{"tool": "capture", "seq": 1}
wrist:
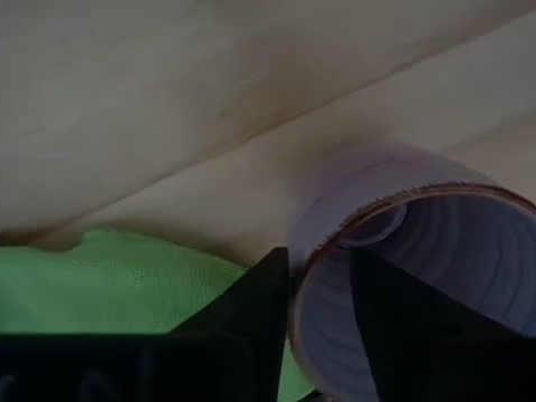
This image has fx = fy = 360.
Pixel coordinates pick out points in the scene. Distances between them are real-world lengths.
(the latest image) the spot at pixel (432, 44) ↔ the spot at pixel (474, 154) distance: 6.5 centimetres
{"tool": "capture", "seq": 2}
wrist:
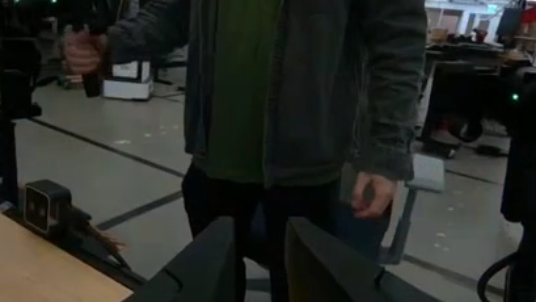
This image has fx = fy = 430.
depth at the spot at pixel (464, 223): 269.1 centimetres
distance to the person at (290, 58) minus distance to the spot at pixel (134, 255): -115.6 centimetres
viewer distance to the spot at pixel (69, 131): 334.0 centimetres
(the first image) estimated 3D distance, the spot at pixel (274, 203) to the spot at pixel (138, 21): 11.2 centimetres
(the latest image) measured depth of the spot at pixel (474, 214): 285.5 centimetres
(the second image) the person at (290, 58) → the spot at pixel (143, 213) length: 177.1 centimetres
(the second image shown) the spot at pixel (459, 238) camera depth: 247.6 centimetres
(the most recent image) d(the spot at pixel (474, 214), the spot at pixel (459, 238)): 46.7 centimetres
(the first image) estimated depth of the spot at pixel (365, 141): 19.2 centimetres
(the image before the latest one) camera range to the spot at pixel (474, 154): 19.5 centimetres
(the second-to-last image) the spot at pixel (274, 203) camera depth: 20.6 centimetres
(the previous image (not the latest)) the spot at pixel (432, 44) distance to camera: 17.4 centimetres
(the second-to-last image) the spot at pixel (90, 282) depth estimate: 18.5 centimetres
